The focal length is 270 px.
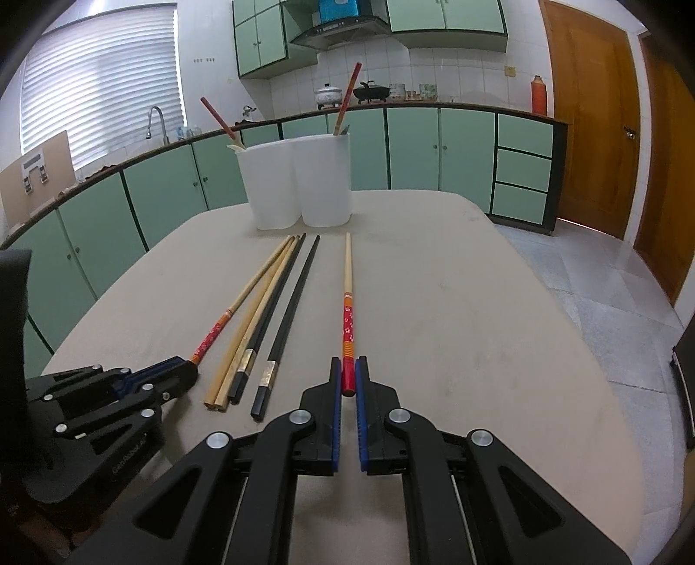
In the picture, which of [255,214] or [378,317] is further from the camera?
[255,214]

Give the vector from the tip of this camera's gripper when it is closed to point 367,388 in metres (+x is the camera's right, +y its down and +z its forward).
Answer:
(0.006, -0.001, -0.030)

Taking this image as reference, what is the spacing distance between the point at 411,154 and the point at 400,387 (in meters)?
1.801

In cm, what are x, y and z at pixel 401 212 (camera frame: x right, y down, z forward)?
(7.8, -12.0, 36.9)

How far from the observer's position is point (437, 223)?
1.071 ft

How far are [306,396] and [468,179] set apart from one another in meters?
1.800

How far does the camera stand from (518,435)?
106mm

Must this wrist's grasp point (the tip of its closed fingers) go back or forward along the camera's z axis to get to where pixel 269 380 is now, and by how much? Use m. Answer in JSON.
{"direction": "forward", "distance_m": 0.022}

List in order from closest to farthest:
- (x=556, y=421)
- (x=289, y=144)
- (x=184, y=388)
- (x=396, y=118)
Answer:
(x=556, y=421), (x=184, y=388), (x=289, y=144), (x=396, y=118)

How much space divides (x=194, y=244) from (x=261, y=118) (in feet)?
8.726

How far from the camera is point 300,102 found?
218.0cm

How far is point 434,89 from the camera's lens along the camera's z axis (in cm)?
130.8

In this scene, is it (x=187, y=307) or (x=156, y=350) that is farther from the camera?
(x=187, y=307)

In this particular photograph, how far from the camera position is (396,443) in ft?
0.230

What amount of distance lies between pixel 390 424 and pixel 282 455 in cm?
3.4

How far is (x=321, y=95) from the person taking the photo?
1742 mm

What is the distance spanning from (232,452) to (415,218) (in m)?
0.345

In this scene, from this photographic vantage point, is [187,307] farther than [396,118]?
No

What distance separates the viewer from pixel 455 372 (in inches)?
5.81

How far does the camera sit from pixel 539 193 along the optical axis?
1.279m

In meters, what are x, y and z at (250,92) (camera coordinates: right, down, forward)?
(-0.988, -2.062, 1.992)

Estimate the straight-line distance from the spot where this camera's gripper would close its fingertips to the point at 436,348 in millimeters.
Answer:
67

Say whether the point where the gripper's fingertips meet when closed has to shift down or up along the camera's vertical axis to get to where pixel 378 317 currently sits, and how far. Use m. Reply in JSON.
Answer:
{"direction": "up", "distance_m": 0.021}

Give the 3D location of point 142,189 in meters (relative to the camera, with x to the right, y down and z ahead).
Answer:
(-1.165, -0.606, 1.091)

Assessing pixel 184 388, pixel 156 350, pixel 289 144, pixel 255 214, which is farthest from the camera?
pixel 255 214

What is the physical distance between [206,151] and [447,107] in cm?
155.2

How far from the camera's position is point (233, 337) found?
0.191 meters
